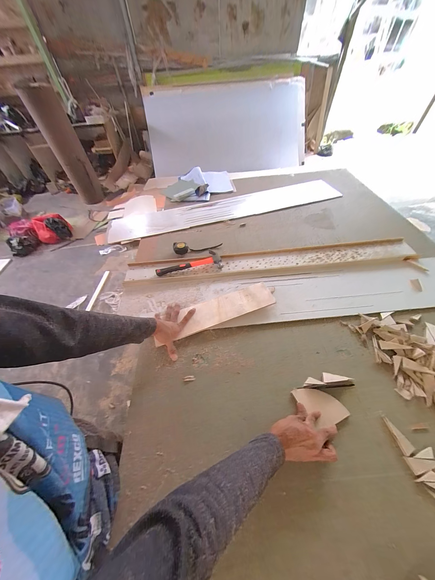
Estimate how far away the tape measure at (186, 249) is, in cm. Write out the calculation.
Edge pixels: (172, 245), (221, 245)
Actual size parallel to the image plane ≈ 22.2 cm
Size in the image = 221 − 172 = 49 px
Focal length ≈ 200 px
Depth = focal length × actual size ÷ size in the image = 200 × 22.2 ÷ 49 = 90.6 cm
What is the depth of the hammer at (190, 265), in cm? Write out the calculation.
Edge pixels: (155, 270), (222, 261)
Actual size parallel to the image plane ≈ 27.6 cm
Size in the image = √((222 − 155)² + (270 − 261)²) = 68 px
Depth = focal length × actual size ÷ size in the image = 200 × 27.6 ÷ 68 = 81.2 cm
